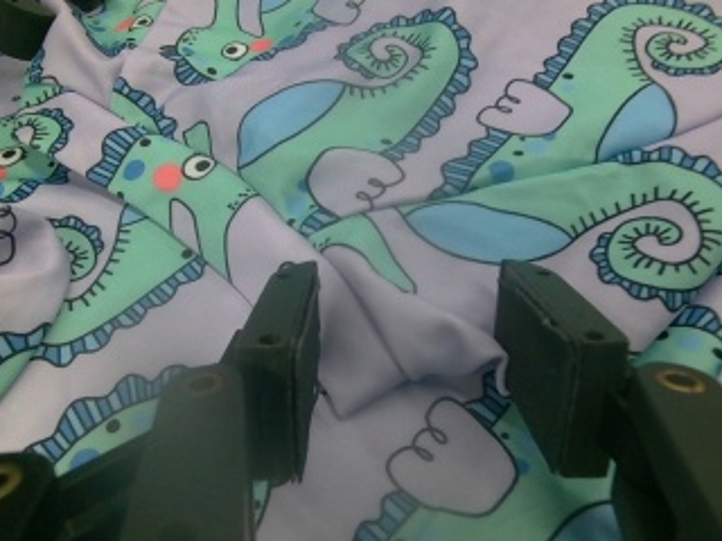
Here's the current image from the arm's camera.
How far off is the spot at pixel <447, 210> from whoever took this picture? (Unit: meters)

~0.122 meters.

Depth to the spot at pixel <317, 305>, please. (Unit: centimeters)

~8.6 centimeters.

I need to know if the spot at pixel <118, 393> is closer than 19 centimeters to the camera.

Yep.

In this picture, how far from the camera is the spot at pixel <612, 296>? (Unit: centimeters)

~9.9 centimeters.

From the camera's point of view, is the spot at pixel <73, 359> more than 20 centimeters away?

Nope.

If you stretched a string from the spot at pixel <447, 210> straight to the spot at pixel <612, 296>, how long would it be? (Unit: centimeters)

~4.2 centimeters.

